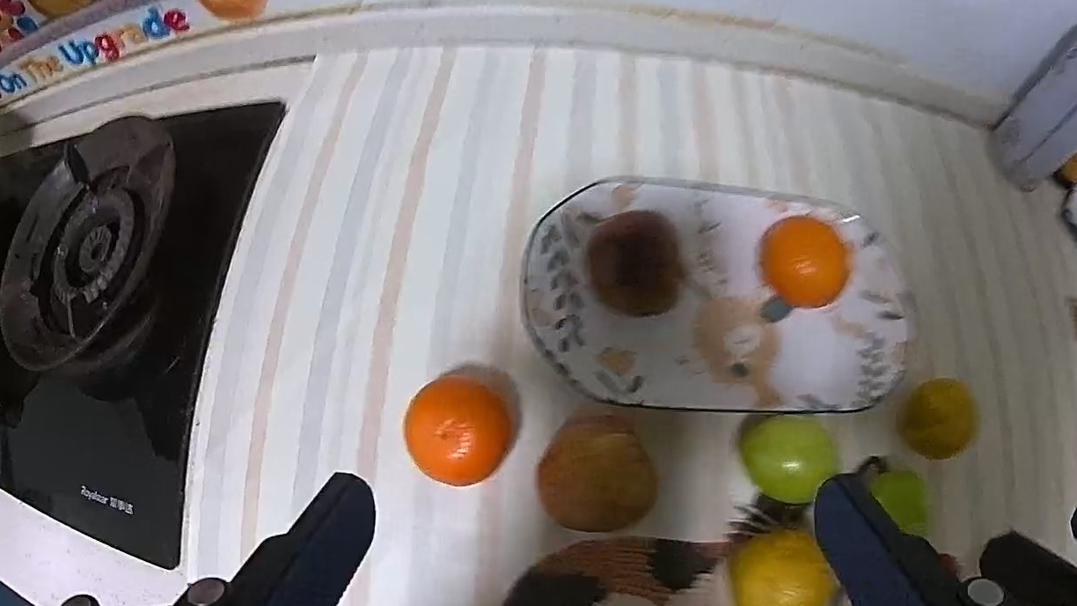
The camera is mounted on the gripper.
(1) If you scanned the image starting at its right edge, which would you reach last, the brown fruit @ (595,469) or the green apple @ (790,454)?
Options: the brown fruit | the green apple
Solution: the brown fruit
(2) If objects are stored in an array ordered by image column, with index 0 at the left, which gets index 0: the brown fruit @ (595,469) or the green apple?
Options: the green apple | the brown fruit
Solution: the brown fruit
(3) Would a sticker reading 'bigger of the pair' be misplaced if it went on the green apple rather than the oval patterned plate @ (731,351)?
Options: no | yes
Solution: yes
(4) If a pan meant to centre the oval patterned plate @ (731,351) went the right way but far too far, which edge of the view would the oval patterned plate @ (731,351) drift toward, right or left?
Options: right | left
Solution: left
